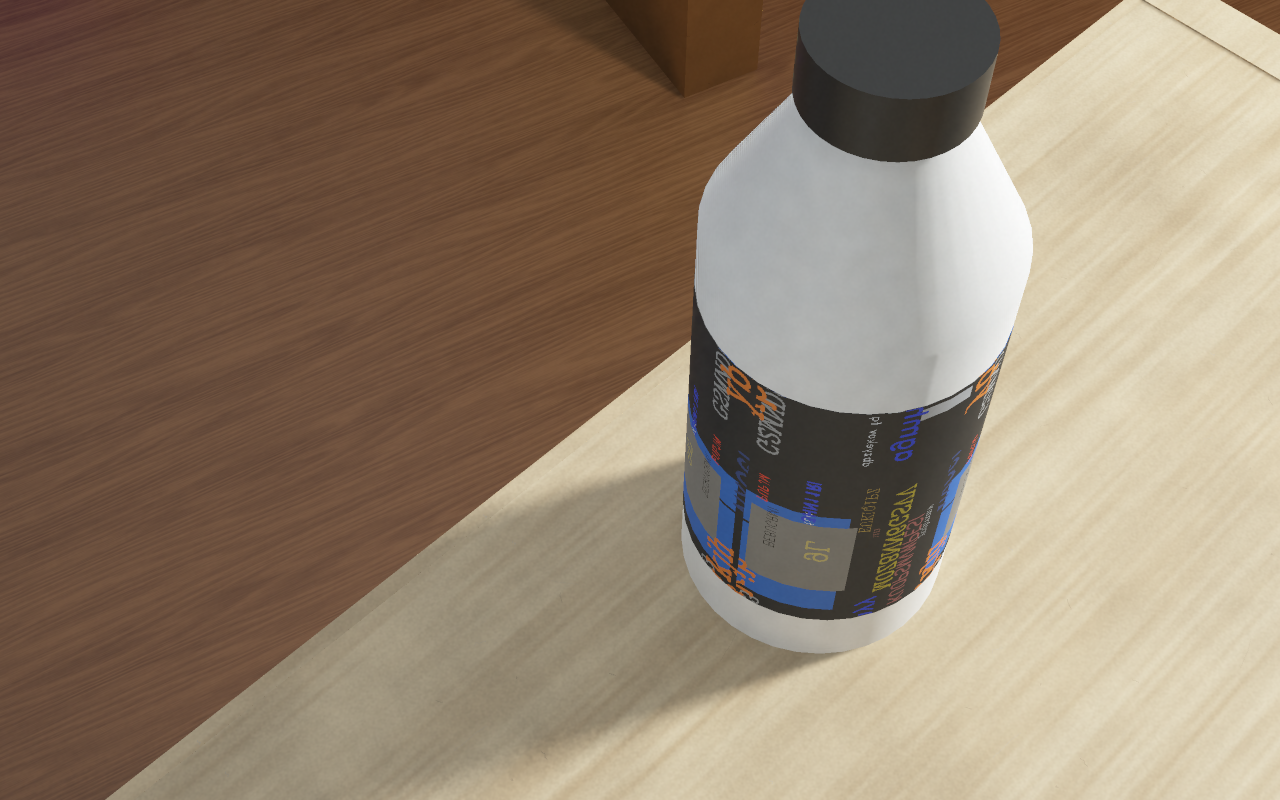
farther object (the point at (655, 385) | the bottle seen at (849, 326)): point at (655, 385)
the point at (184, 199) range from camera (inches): 82
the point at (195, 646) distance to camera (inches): 68
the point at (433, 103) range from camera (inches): 86
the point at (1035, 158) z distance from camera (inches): 17
